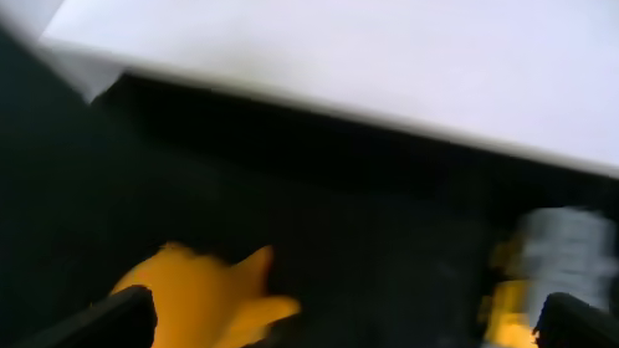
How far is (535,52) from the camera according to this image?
0.923 ft

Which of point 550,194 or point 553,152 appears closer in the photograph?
point 553,152

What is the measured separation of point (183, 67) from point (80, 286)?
202 mm

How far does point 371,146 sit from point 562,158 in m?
0.160

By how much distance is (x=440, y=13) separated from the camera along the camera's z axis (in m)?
0.306

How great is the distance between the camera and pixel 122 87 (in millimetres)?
430

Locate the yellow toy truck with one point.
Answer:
[550,279]

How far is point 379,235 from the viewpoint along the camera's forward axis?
33.2cm

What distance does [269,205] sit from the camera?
35.4 centimetres

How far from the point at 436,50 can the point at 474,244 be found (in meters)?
0.155

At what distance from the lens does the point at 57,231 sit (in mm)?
364

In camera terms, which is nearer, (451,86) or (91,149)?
(451,86)

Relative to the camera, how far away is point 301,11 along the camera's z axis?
323 mm

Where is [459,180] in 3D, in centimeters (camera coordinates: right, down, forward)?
(13.0, 0.6, 34.4)

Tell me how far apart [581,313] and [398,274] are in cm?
24.1

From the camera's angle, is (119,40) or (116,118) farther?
(116,118)

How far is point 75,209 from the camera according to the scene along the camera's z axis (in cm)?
37.3

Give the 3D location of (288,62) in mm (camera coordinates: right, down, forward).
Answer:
(-15, -82, 302)
